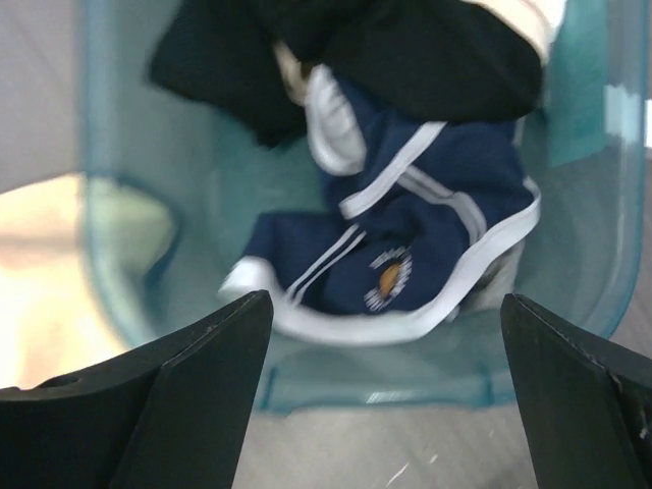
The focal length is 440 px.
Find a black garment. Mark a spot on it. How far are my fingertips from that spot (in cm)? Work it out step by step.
Where the fingertips would meet: at (383, 303), depth: about 14.9 cm
Black garment: at (431, 53), depth: about 20.7 cm
Ahead = object depth - fingertip depth = 20.7 - 14.9 = 5.8 cm
Right of the fingertips: about 2.2 cm
Down from the fingertips: about -11.1 cm
Total distance = sqrt(ahead^2 + right^2 + down^2) = sqrt(5.8^2 + 2.2^2 + (-11.1)^2) = 12.7 cm
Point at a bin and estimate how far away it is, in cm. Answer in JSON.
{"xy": [164, 147], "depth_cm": 26.0}
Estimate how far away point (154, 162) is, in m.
0.26
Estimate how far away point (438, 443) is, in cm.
28.4
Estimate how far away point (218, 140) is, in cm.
26.1
